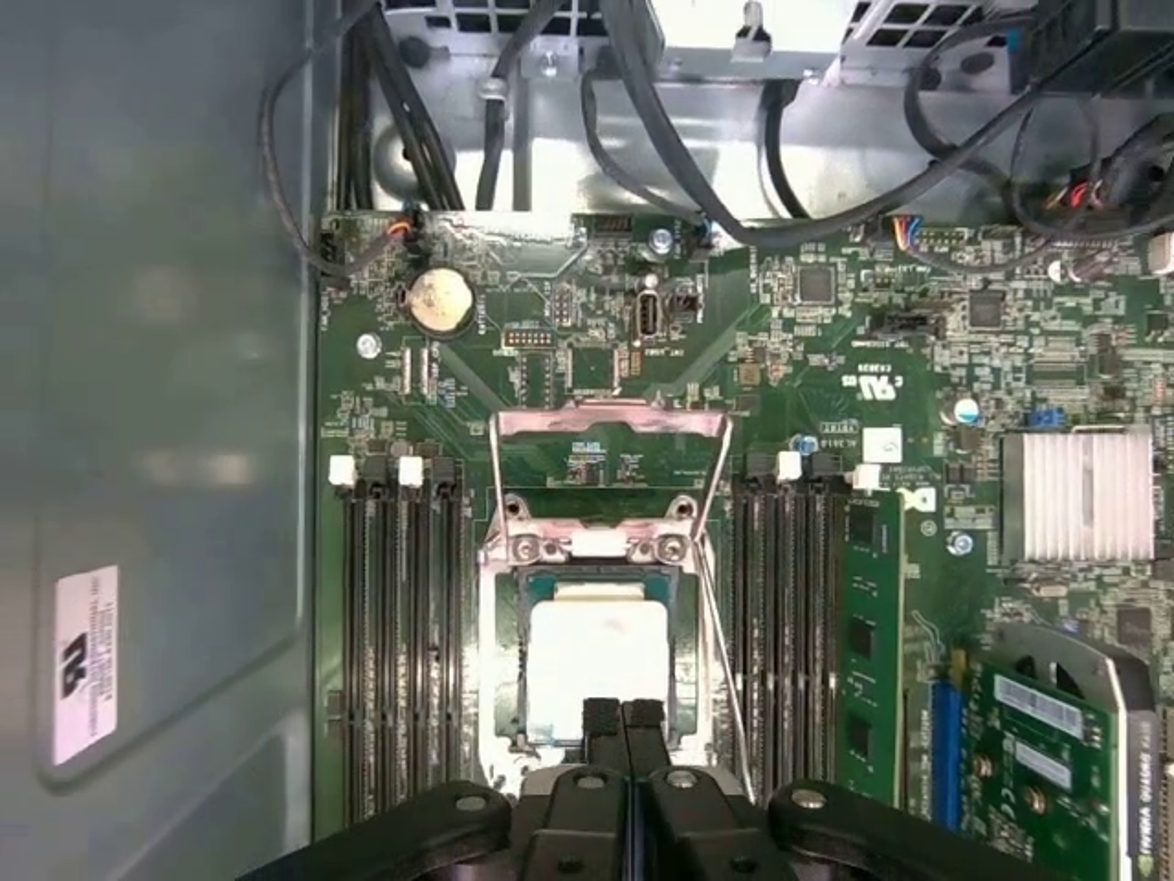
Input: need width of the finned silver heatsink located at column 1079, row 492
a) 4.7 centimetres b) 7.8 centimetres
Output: a) 4.7 centimetres
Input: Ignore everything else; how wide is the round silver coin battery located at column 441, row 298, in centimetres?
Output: 2.1 centimetres
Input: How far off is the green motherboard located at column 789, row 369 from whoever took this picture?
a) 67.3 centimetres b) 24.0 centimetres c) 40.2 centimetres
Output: b) 24.0 centimetres
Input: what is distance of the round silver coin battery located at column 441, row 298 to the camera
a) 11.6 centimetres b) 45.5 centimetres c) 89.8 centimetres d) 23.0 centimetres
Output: d) 23.0 centimetres
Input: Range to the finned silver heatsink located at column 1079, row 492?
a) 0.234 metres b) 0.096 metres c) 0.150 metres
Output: a) 0.234 metres
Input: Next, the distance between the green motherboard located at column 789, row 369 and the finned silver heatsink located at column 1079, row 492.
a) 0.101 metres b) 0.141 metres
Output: a) 0.101 metres
